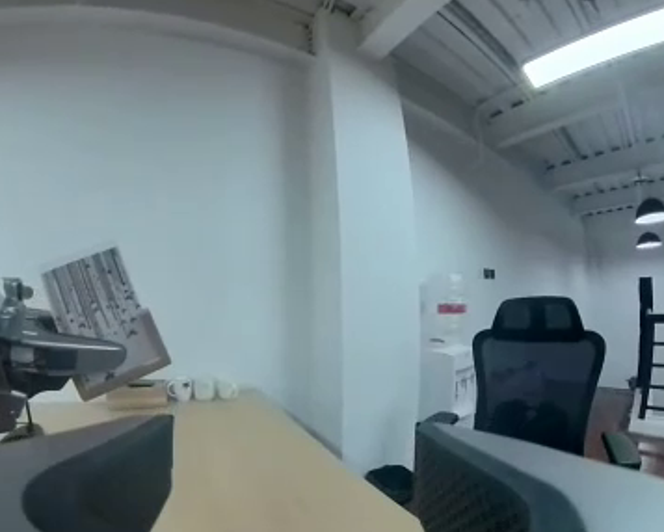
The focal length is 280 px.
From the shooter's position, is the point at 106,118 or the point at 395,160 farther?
the point at 395,160

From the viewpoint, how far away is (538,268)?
10.187 ft

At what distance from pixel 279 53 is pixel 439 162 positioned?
4.641 ft

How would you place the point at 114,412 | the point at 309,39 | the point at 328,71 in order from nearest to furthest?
the point at 114,412 → the point at 328,71 → the point at 309,39

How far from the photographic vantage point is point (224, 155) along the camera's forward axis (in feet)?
4.002

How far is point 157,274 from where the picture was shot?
1.004m

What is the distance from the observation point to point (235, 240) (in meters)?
1.210

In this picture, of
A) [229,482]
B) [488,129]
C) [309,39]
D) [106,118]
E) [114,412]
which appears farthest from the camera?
[488,129]

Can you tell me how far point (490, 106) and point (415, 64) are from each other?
92.4 centimetres

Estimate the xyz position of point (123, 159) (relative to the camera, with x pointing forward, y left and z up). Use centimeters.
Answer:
(96.4, 85.6, 47.3)

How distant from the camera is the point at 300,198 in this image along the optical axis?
1426 millimetres

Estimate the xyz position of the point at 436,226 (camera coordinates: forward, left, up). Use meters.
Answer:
(2.044, -0.762, 0.295)

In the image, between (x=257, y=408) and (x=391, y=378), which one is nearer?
(x=257, y=408)

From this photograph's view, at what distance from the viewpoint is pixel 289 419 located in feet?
2.783

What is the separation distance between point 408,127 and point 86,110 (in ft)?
6.545

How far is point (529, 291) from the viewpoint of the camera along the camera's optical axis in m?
2.889

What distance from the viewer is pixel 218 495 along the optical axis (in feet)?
1.415

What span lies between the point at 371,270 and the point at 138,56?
154.4 centimetres

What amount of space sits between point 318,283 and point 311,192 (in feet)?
1.552

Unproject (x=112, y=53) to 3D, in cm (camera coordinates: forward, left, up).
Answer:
(94.4, 100.1, 106.7)

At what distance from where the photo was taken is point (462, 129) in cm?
227.8

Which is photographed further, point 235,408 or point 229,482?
point 235,408

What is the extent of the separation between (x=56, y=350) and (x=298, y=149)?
4.814ft
